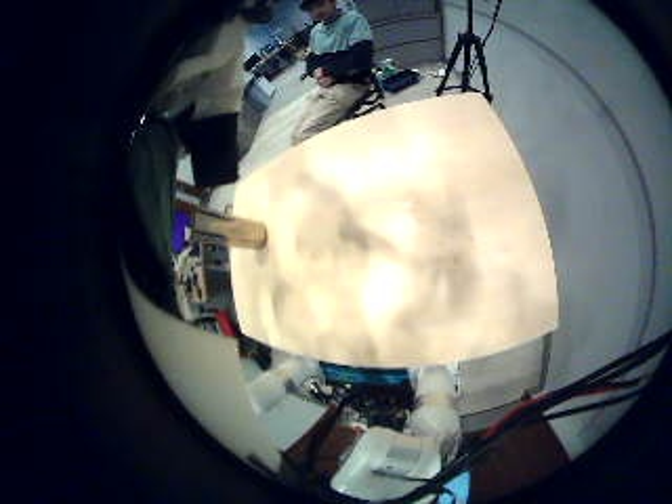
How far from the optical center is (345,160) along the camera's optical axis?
451 mm

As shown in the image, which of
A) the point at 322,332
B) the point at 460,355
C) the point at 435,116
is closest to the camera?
the point at 460,355

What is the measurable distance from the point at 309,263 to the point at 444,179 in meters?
0.440

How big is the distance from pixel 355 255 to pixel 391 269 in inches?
3.94

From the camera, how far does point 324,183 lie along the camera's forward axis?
44.9 cm

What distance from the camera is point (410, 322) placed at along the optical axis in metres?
0.334

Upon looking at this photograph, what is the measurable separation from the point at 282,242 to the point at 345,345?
37.5 cm

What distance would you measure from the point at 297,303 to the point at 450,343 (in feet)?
1.470

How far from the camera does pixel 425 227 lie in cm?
37.2

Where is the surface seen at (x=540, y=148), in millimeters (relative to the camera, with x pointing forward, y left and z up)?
(612, -728, 392)

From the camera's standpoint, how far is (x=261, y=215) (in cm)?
48.6

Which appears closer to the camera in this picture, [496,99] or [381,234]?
[381,234]

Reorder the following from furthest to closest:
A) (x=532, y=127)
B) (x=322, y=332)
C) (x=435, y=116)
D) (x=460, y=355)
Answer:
1. (x=532, y=127)
2. (x=435, y=116)
3. (x=322, y=332)
4. (x=460, y=355)

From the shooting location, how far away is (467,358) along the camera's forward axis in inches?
11.46

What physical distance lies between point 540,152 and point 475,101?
20.64 inches

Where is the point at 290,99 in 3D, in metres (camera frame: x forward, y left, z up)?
(1.775, 1.837, 1.992)

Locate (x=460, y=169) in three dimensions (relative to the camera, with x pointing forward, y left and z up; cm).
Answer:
(38.5, -15.0, 13.8)

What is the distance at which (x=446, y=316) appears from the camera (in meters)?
0.324

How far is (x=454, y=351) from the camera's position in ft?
0.987

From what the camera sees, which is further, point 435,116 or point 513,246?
point 435,116

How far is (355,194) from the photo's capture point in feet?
1.383

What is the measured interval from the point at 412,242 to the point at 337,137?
17.17 inches

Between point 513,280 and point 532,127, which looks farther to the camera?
point 532,127
